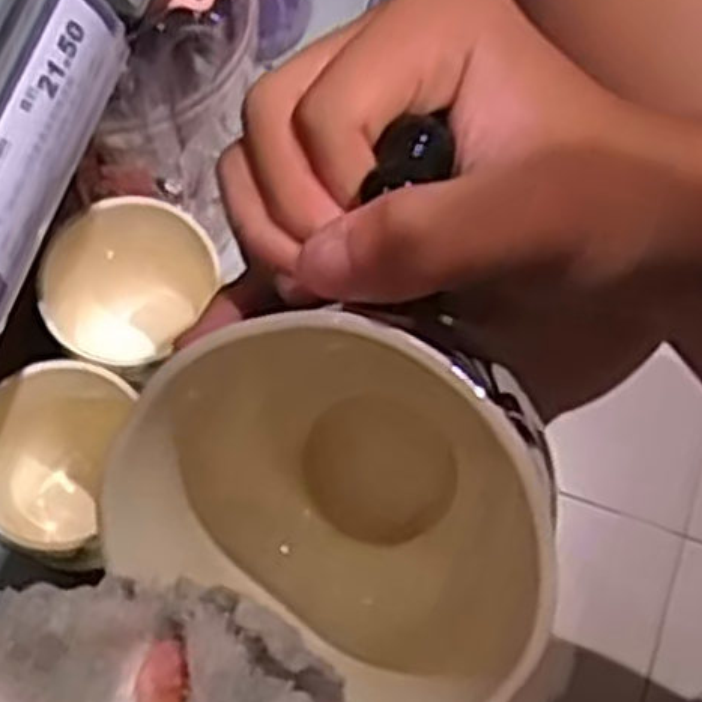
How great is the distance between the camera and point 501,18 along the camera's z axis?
0.837ft

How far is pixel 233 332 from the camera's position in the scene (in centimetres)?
24.1

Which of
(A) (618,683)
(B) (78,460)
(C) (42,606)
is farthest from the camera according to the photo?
(A) (618,683)

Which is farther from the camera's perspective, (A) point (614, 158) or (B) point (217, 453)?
(B) point (217, 453)

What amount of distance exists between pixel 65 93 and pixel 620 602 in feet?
2.065

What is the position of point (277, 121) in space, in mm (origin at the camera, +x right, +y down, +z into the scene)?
(-17, -51, 253)

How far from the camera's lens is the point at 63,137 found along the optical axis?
0.347 m

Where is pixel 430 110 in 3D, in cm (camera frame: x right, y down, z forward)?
(1.7, -5.2, 24.7)

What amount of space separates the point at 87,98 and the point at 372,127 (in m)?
0.148

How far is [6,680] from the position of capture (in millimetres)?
232

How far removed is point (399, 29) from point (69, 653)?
0.153m

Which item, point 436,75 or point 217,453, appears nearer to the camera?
point 436,75

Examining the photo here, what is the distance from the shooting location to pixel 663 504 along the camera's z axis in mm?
835

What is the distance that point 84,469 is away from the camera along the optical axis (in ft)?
1.864

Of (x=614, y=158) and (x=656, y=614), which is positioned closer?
(x=614, y=158)

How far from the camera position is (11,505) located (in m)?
0.558

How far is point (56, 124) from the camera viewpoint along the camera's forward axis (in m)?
0.344

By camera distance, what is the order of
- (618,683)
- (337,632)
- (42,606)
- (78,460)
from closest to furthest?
1. (42,606)
2. (337,632)
3. (78,460)
4. (618,683)

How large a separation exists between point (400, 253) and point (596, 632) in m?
0.681

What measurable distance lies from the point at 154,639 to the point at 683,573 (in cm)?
66.1

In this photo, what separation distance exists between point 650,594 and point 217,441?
60.9cm

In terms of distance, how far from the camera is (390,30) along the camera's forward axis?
24.6 centimetres

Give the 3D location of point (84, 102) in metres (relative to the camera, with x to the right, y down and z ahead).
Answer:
(-0.086, -0.080, 0.356)
